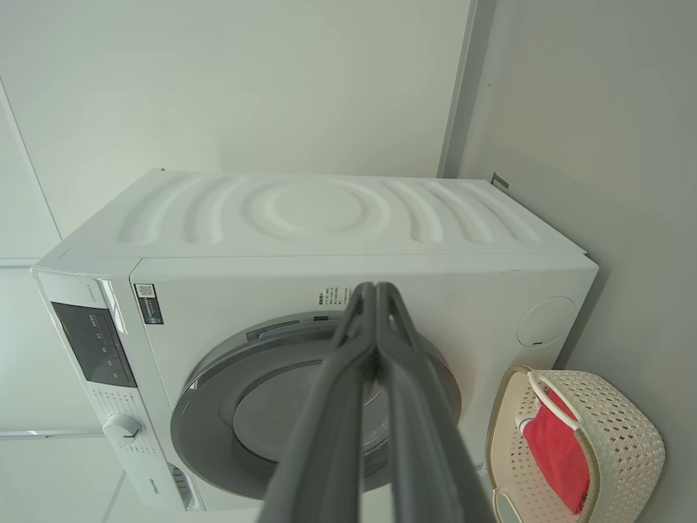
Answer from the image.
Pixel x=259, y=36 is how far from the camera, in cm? About 71.0 cm
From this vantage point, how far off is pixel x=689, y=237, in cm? About 31.5 cm
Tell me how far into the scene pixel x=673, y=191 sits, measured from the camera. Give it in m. About 0.333 m
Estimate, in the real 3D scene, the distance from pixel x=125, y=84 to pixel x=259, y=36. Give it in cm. About 27.4 cm
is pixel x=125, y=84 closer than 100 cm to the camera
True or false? True
